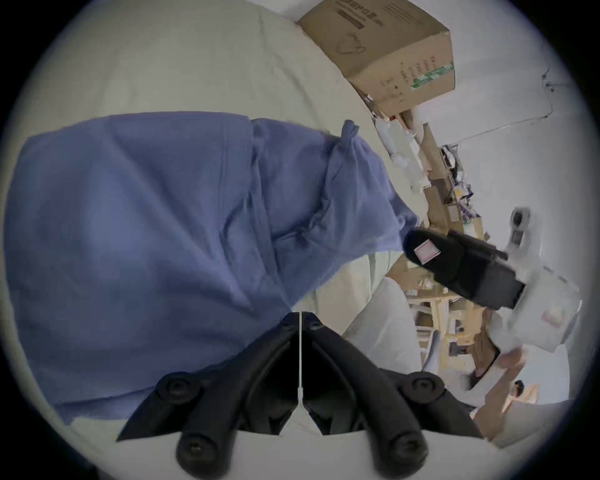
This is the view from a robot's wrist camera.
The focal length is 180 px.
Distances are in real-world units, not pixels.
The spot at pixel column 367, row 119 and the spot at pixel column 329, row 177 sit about 45 centimeters from each other.
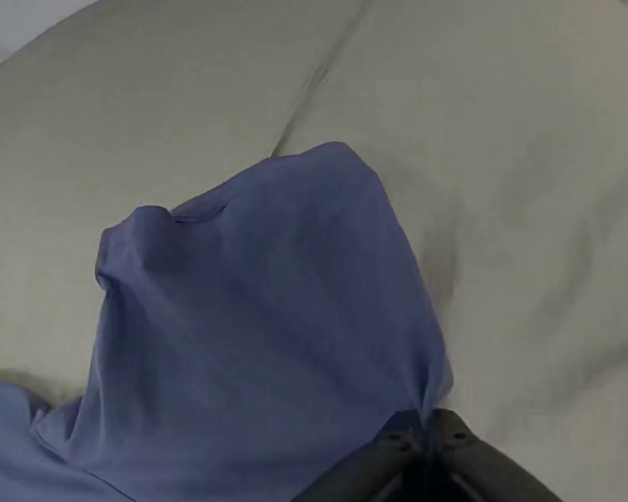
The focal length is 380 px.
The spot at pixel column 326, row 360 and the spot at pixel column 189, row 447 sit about 7 centimeters from each other.
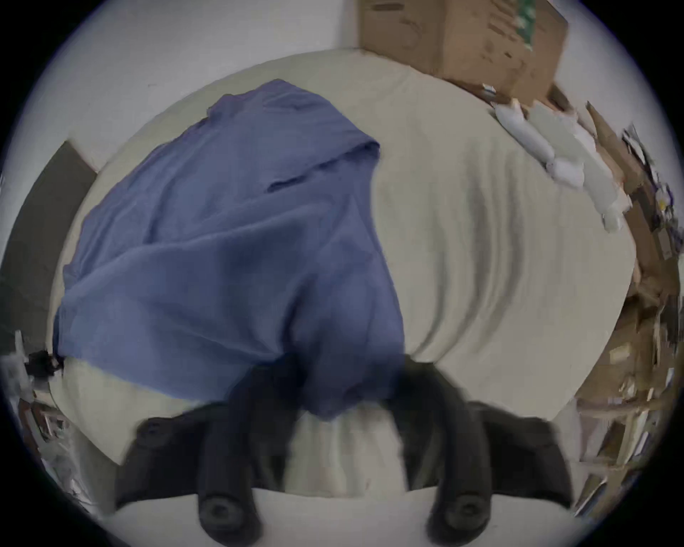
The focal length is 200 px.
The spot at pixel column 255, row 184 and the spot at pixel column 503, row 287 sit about 21 centimeters from each other.
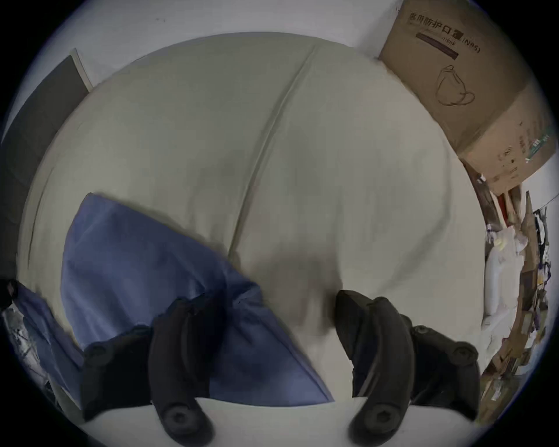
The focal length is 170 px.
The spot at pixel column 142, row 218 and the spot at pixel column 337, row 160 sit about 16 centimeters from each other.
